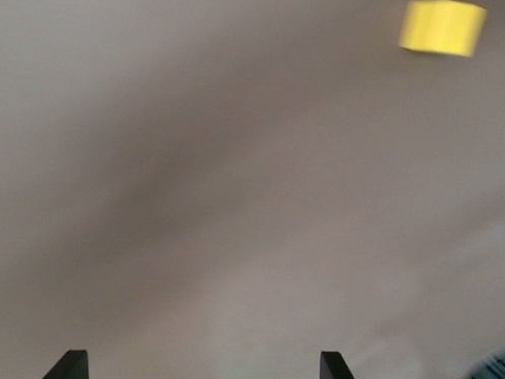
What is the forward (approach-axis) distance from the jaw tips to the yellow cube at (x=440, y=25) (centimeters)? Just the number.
28.2

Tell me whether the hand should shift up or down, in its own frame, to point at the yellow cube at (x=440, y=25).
up

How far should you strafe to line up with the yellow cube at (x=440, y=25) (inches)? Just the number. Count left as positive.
-9.4

